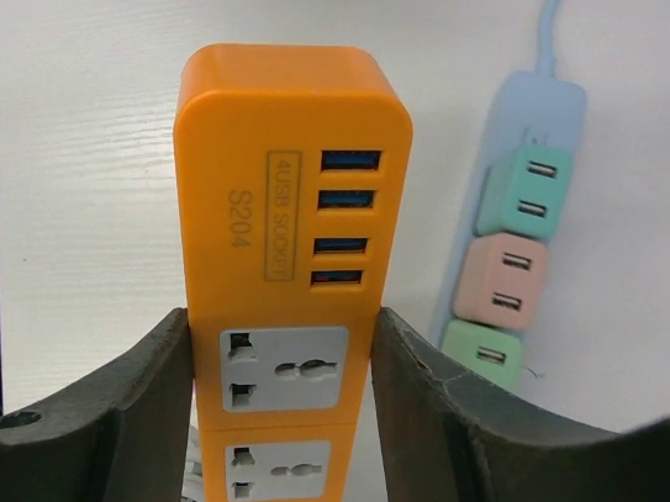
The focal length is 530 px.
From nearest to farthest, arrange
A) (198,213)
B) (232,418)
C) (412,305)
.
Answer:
(198,213), (232,418), (412,305)

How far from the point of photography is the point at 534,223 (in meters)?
0.24

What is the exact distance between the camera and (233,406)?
14.6cm

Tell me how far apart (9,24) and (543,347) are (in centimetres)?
37.2

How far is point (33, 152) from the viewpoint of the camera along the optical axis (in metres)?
0.31

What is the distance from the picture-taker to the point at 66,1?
1.033ft

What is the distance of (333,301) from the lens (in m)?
0.13

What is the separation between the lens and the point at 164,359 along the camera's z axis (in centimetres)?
10.1

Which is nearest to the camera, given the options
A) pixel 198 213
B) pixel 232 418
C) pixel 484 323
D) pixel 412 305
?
pixel 198 213

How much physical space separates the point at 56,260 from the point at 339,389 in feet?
0.75

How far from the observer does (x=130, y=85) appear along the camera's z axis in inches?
12.29

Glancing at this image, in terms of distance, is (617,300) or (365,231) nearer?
(365,231)

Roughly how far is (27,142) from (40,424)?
0.971 ft

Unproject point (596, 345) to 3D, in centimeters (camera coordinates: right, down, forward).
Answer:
(14.5, 5.3, 30.9)

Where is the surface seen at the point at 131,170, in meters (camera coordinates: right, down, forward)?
(-0.121, -0.048, 0.308)

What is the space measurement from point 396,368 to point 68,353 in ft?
0.85

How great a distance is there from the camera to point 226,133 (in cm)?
10.0

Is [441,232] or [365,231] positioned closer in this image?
[365,231]

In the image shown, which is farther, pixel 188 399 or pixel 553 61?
pixel 553 61

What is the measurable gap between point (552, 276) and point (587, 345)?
0.04 metres

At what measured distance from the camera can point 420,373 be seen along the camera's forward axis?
9.6 centimetres

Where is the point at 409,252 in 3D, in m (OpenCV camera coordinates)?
(0.041, 0.001, 0.309)

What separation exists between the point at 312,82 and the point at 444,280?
0.728 ft
